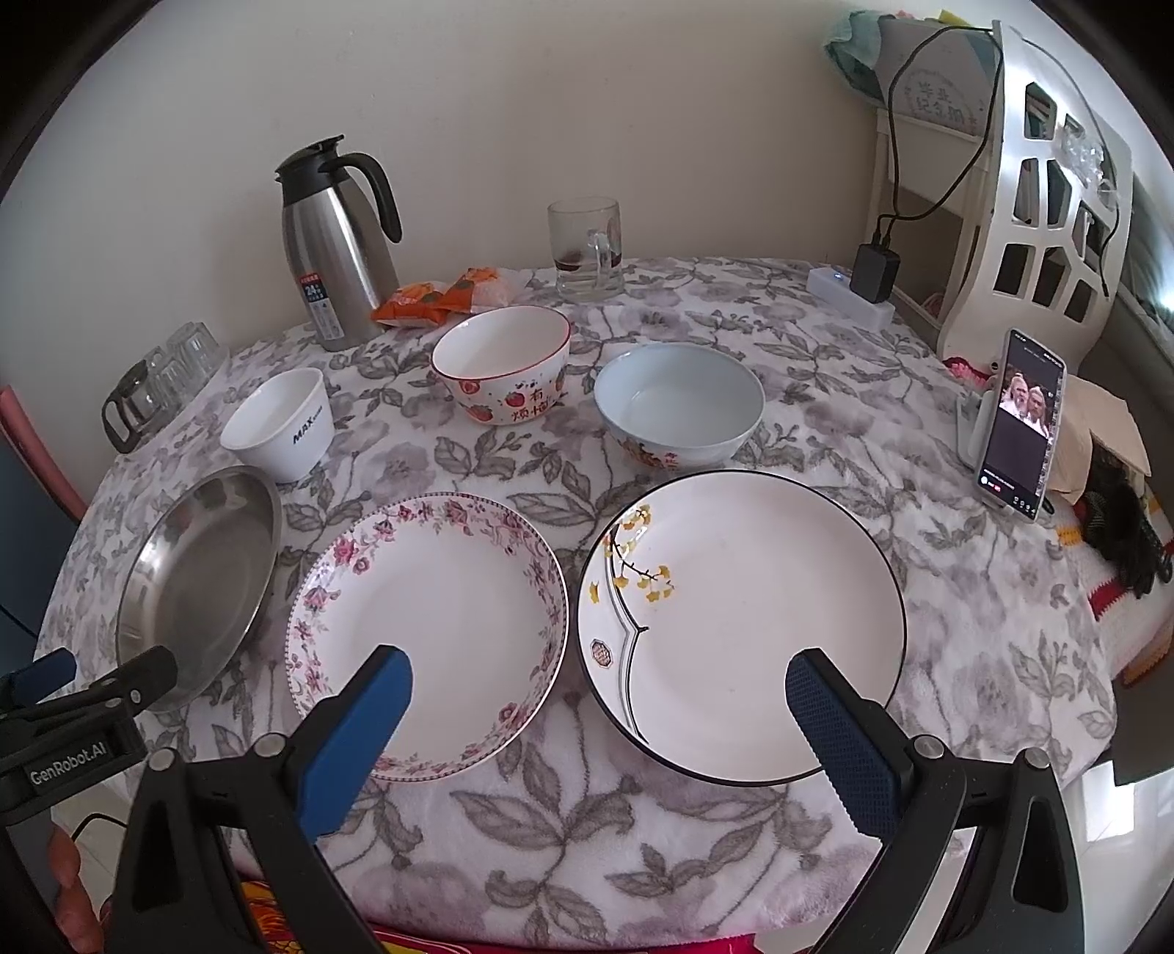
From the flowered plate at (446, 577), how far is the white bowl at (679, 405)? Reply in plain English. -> Straight-line distance, the flowered plate at (446, 577) to the white bowl at (679, 405): 20.5 cm.
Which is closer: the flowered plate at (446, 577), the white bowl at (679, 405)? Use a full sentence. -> Depth-wise, of the flowered plate at (446, 577) and the white bowl at (679, 405), the nearer is the flowered plate.
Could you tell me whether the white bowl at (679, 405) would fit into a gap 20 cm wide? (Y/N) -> Y.
